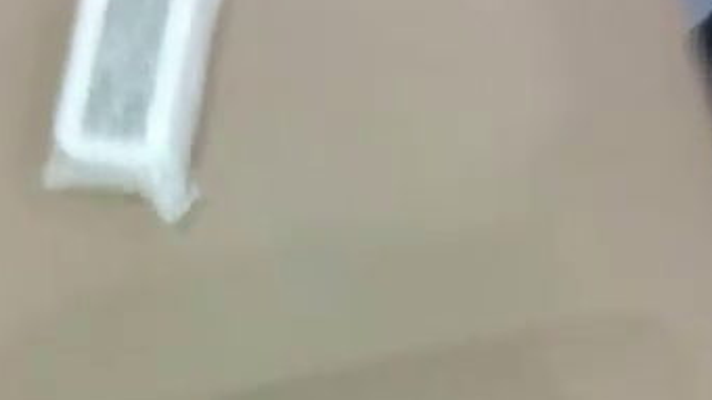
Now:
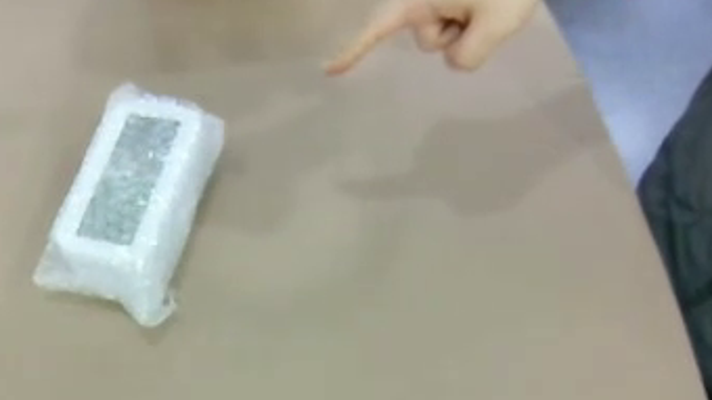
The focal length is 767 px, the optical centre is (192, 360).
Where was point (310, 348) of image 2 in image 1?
[351, 217]
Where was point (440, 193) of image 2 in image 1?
[474, 21]
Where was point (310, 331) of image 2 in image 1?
[349, 198]
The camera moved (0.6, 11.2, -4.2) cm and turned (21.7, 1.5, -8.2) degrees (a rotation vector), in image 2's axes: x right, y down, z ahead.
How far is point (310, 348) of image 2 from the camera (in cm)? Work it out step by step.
In image 1: (351, 217)
Lens distortion: small
Without the rotation = (351, 217) rotated by (-21.7, -1.5, 8.2) degrees = (329, 533)
Disparity in y = 533 - 348 = 185 px
Pixels from centre = 533 - 360 = 173 px
Depth = (focal length × move down - pixels from centre × move ahead) / disparity = (767 × 11.2 - 173 × (-4.2)) / 185 = (8590.4 - (-726.6)) / 185 = 9317 / 185 = 50.4 cm
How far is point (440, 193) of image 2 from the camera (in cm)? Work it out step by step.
In image 1: (474, 21)
Lens distortion: too large to triangulate
Depth ≈ 54.9 cm
